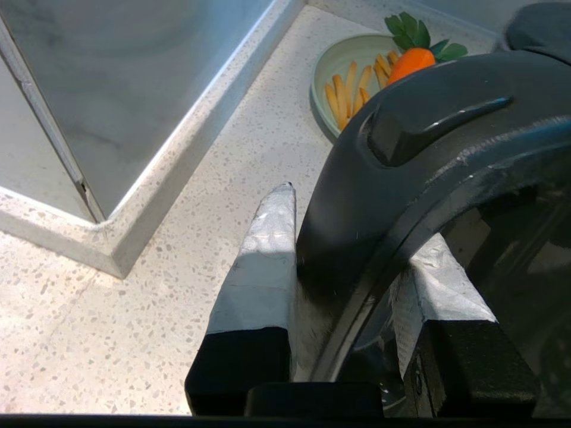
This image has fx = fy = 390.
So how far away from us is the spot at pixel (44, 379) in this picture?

approx. 245 millimetres

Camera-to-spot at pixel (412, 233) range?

approx. 96 millimetres

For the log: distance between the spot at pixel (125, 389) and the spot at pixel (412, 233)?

approx. 227 millimetres

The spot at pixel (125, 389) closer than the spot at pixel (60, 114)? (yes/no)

no

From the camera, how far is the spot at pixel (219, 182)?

approx. 344 millimetres

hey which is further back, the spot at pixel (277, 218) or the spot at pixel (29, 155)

the spot at pixel (29, 155)

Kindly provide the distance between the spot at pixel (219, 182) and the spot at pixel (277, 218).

approx. 235 millimetres

